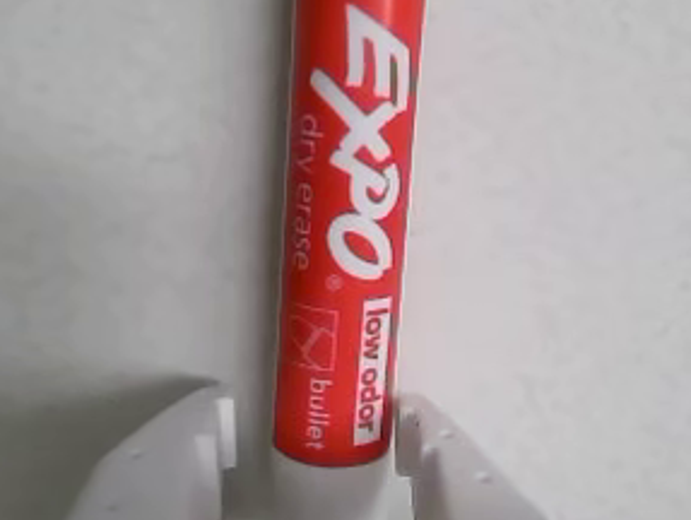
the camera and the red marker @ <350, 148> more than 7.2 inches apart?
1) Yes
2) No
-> 2
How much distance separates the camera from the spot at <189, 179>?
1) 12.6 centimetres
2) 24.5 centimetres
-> 1
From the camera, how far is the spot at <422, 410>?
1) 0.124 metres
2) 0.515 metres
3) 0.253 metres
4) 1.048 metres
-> 1
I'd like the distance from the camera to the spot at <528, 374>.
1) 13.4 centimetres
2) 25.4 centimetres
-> 1
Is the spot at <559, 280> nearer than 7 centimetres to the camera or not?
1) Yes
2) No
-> 2
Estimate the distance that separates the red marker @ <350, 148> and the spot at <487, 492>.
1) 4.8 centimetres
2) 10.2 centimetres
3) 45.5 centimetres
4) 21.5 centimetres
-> 1
